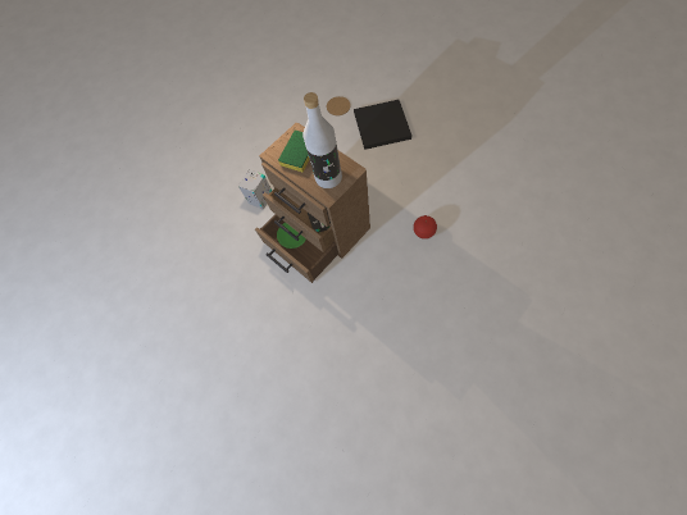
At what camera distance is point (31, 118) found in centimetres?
181.9

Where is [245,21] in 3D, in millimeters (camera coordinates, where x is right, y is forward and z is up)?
(-483, 1944, 1166)

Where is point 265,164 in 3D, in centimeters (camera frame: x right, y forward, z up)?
(-22.8, 117.0, 27.4)

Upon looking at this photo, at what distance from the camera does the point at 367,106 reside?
5.376ft

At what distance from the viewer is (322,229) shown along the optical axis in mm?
1308

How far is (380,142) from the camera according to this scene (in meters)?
1.57

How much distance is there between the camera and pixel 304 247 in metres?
1.44

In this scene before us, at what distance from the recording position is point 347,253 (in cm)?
142.6

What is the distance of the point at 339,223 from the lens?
1.20m

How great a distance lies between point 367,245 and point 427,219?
232 millimetres

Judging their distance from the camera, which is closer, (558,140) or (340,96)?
(558,140)

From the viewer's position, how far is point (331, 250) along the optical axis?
52.68 inches

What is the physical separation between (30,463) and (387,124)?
65.48 inches

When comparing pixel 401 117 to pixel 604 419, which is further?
pixel 401 117

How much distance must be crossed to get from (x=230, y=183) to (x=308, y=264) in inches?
19.23

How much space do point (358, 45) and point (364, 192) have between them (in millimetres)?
992

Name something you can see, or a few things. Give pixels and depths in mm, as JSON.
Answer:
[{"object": "bottle", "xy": [321, 145], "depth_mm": 932}, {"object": "sponge", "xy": [295, 153], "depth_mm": 1128}, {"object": "box", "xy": [382, 124], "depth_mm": 1596}]

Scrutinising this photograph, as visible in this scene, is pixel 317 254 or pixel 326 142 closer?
pixel 326 142
